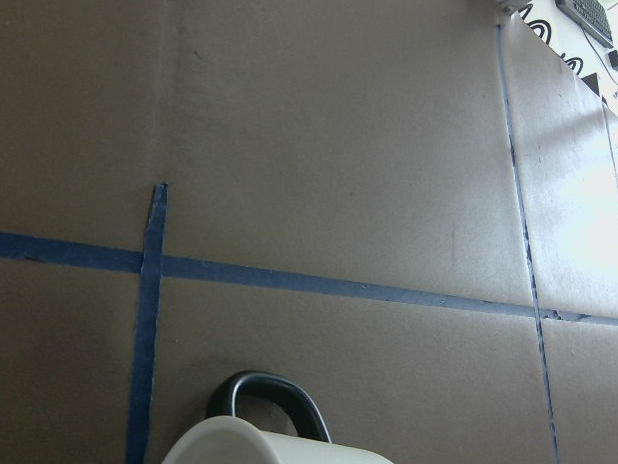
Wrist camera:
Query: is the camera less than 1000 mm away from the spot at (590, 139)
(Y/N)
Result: Y
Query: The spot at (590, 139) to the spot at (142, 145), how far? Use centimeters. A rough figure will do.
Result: 67 cm
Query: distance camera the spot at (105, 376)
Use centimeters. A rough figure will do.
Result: 19 cm
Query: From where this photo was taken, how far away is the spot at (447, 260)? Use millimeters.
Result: 368 mm
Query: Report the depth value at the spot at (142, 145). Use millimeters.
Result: 216 mm
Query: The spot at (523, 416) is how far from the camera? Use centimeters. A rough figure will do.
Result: 41 cm
